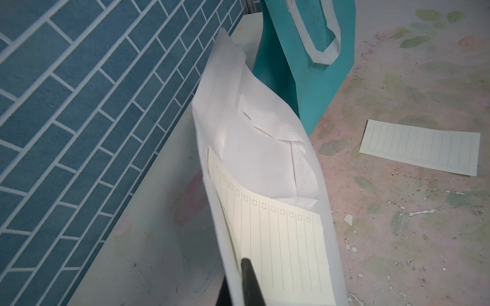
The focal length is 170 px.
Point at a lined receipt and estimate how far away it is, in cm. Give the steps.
Location: (434, 149)
Edge pixels: (417, 165), (422, 127)
Span in the image = √((422 − 417)² + (165 − 127)²) = 38 px
Real span ≈ 6.6 cm
Depth = focal length × real span ÷ span in the image = 170 × 6.6 ÷ 38 = 29.5 cm
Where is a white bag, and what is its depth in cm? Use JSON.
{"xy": [249, 125], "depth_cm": 19.1}
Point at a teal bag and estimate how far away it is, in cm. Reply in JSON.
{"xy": [303, 72], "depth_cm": 26.4}
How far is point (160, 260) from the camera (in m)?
0.356
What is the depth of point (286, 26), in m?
0.226
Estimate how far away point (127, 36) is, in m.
0.370
